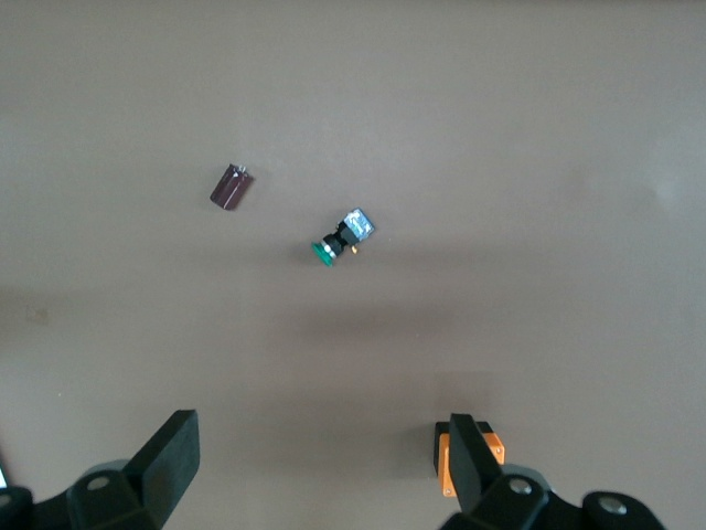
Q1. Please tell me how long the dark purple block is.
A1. It comes to about 5.6 centimeters.

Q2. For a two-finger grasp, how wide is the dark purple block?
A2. The dark purple block: about 3.1 centimeters.

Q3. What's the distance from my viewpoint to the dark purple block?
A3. About 51.9 centimeters.

